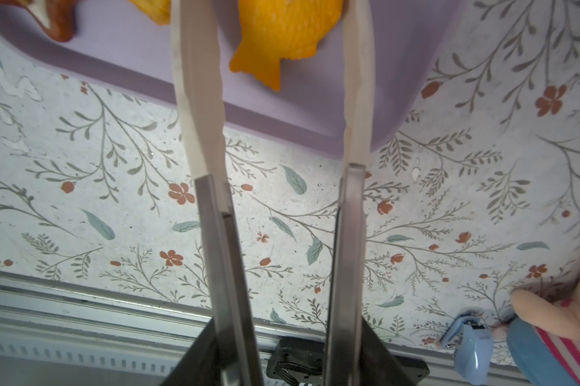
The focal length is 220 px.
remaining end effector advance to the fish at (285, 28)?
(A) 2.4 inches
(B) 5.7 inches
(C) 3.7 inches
A

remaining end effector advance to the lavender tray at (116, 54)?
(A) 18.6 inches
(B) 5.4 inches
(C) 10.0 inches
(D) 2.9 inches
D

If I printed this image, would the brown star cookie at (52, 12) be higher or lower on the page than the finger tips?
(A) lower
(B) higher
B

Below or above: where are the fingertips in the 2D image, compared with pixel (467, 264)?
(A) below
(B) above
A

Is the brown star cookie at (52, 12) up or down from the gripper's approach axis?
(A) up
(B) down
A

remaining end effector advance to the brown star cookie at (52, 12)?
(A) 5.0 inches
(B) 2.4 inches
B

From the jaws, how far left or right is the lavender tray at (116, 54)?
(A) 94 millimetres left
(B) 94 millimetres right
A

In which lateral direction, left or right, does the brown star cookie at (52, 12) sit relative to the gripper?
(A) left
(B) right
A

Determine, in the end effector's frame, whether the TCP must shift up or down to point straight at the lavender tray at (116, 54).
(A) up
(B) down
A

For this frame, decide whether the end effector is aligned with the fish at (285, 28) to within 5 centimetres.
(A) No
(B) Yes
A

